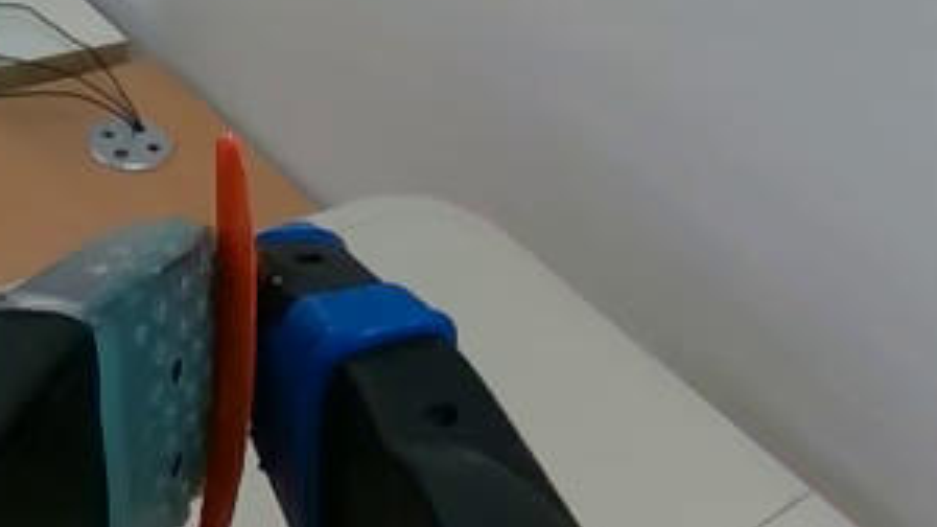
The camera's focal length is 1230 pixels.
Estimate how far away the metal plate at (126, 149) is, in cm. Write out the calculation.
True span: about 7.1 cm
Edge pixels: (89, 139), (169, 154)
Span in pixels = sqrt((169 - 89)^2 + (154 - 139)^2) = 81 px
Distance from the camera = focal length * true span / span in pixels = 1230 * 7.1 / 81 = 107.8 cm
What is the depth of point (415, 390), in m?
0.096
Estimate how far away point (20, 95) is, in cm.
110.5
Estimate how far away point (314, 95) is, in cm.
102.5
